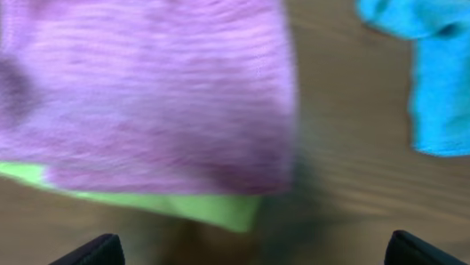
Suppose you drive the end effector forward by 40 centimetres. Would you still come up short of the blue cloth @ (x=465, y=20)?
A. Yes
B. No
B
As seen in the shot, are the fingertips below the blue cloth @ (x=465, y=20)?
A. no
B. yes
B
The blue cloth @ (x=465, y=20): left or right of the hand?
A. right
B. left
A
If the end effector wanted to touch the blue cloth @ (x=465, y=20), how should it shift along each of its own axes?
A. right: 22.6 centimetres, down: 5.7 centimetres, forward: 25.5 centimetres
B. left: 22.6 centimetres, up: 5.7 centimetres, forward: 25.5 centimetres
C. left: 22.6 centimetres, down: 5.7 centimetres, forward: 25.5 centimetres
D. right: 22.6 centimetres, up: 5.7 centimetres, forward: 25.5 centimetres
D
